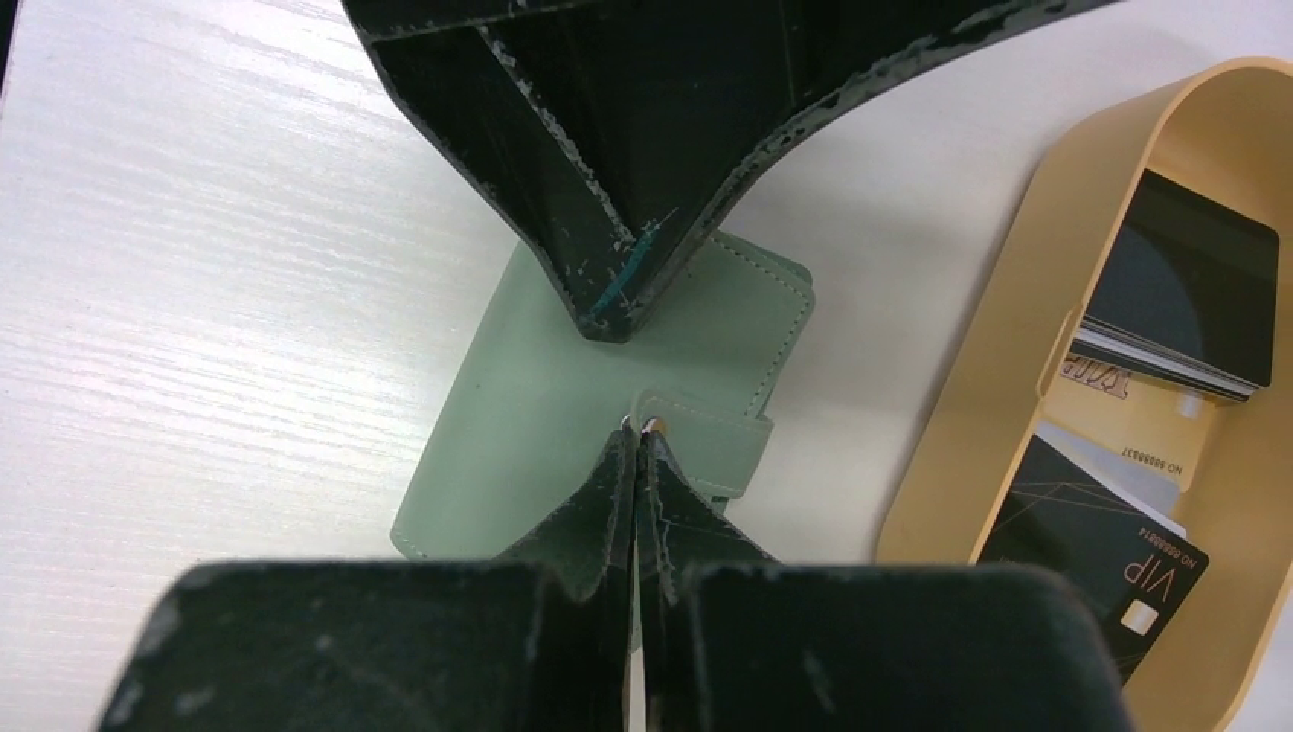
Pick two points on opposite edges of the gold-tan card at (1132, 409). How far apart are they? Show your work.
True span ≈ 2.6 cm
Opposite edges: (1112, 451), (1149, 377)
Span in pixels = √((1149 - 1112)² + (451 - 377)²) = 83 px
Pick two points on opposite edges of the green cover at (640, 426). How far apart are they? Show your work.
True span ≈ 7.8 cm
Opposite edges: (469, 351), (751, 475)
Span in pixels = √((751 - 469)² + (475 - 351)²) = 308 px
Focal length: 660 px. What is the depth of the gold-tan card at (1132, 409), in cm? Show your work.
Distance = focal length × true span / span in pixels = 660 × 2.6 / 83 = 20.7 cm
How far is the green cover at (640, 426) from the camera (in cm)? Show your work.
Distance = focal length × true span / span in pixels = 660 × 7.8 / 308 = 16.7 cm
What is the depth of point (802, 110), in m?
0.08
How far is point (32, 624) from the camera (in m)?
0.15
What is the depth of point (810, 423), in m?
0.19
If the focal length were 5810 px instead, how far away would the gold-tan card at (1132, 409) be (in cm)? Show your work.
Distance = focal length × true span / span in pixels = 5810 × 2.6 / 83 = 182.0 cm
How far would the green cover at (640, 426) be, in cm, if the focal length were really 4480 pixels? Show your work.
Distance = focal length × true span / span in pixels = 4480 × 7.8 / 308 = 113.5 cm
